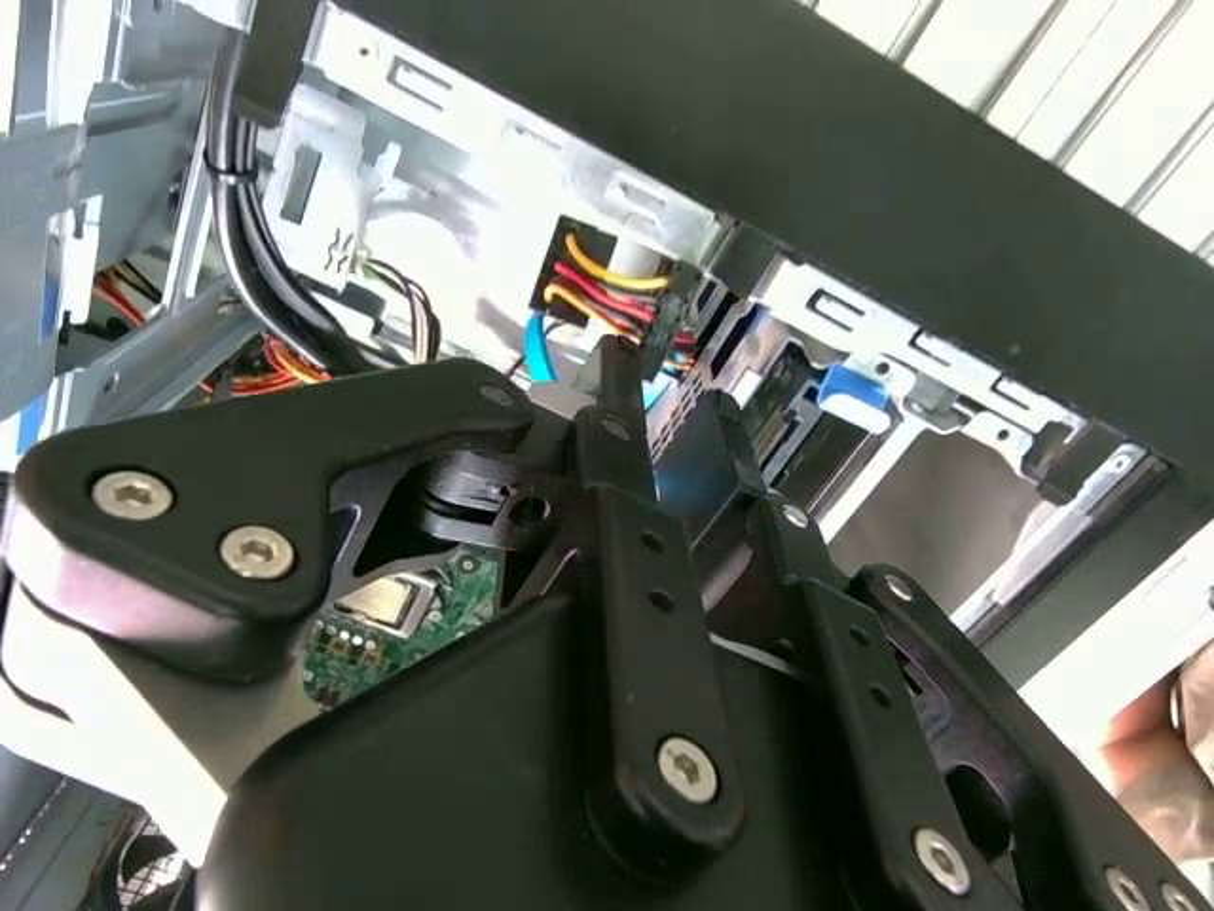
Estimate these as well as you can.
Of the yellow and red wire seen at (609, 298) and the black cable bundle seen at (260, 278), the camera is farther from the black cable bundle.
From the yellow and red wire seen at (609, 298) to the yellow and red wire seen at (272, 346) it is 15.7 centimetres.
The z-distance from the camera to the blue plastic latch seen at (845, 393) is 17.0 centimetres.
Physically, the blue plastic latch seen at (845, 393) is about 1.8 centimetres in length.
